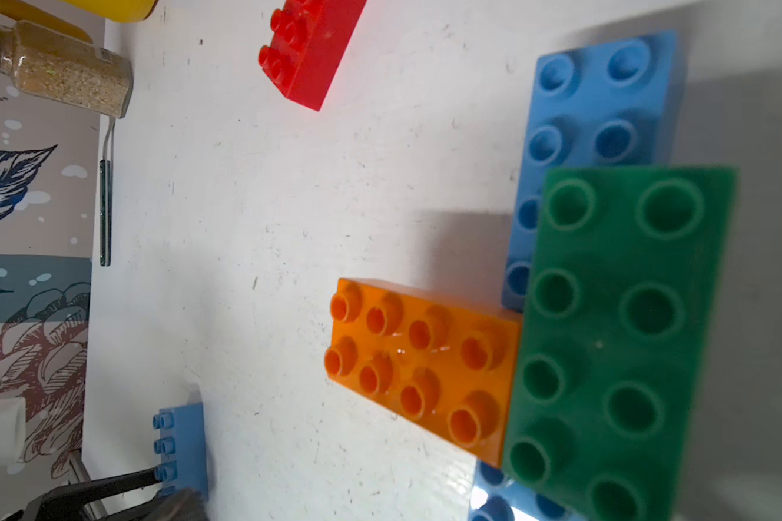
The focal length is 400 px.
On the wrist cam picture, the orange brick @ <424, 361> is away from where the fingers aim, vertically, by 2.6 cm up.
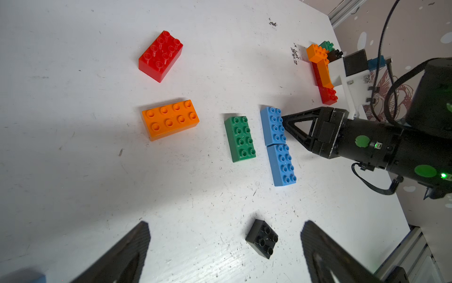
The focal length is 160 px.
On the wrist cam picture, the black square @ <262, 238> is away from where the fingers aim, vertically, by 11.4 cm down.
